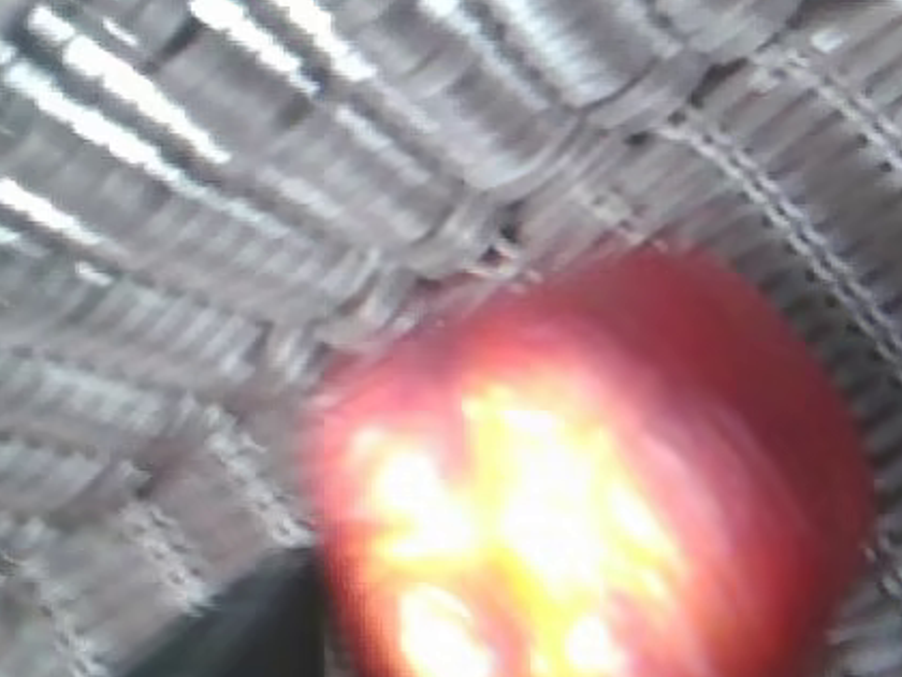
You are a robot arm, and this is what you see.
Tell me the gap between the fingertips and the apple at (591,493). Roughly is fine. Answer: 3 cm.
